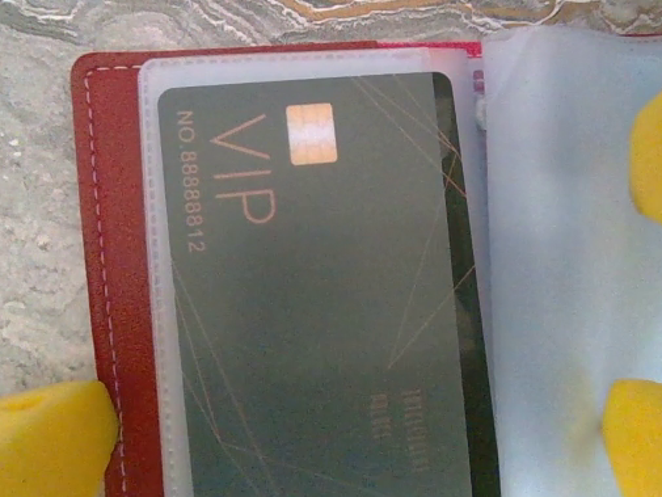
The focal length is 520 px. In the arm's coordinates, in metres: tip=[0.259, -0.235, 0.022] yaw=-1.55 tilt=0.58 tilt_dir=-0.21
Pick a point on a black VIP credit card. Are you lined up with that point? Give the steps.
Black VIP credit card: pixel (333, 362)
Spot straight below the gripper: (354, 409)
Offset right in the picture ≈ -0.004 m
Offset up in the picture ≈ 0.008 m
Picture right, in the arm's axes = (cos(yaw), sin(yaw)) = (cos(-1.55), sin(-1.55)) = (0.021, -1.000)
Picture up, in the arm's axes = (-sin(yaw), cos(yaw)) = (1.000, 0.021)
Move = offset right × picture right + offset up × picture up = -0.004 × (0.021, -1.000) + 0.008 × (1.000, 0.021) = (0.008, 0.004) m
Goal = tip + move = (0.259, -0.235) + (0.008, 0.004) = (0.267, -0.231) m
Length of the move = √(0.008² + 0.004²) = 0.009 m
Lined up (within 0.02 m)? 0.009 < 0.02, so yes
